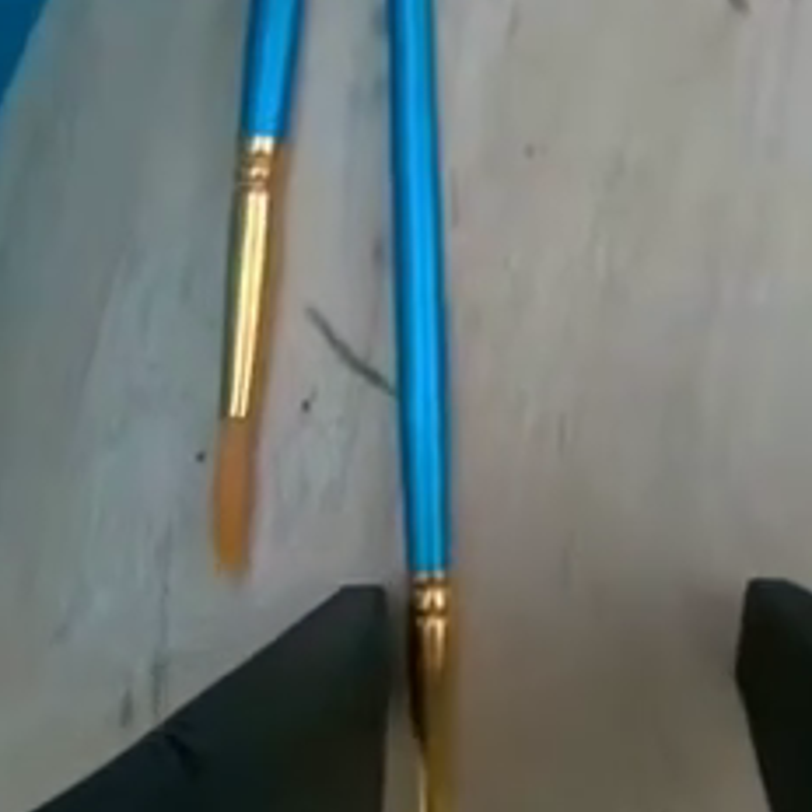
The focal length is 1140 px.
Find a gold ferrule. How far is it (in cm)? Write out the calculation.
Position in the image: (260, 169)
Endpoints: (241, 418), (264, 139)
Apparent span = √((264 − 241)² + (418 − 139)²) = 280 px
Physical span ≈ 2.4 cm
Distance = focal length × physical span / apparent span = 1140 × 2.4 / 280 = 9.8 cm
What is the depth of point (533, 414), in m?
0.099
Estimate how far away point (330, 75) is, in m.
0.100
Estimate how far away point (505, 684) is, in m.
0.098
